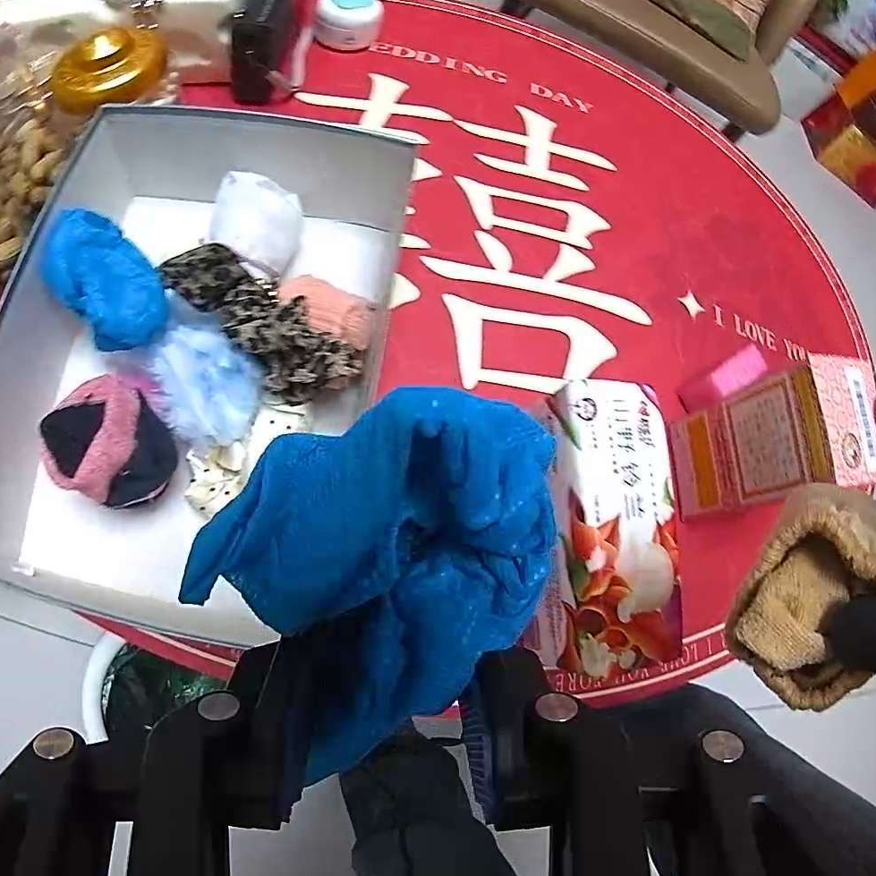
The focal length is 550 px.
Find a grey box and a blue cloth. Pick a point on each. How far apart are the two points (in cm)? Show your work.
Grey box: pixel (148, 169), depth ≈ 32.4 cm
Blue cloth: pixel (406, 533), depth ≈ 8.5 cm
Offset across the image ≈ 27.6 cm
Depth offset = 32.4 - 8.5 = 23.9 cm
Distance = sqrt(offset across the image^2 + depth offset^2) = sqrt(27.6^2 + 23.9^2) = 36.5 cm
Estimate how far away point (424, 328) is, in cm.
36.7
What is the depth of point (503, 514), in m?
0.084
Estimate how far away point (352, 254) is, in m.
0.368
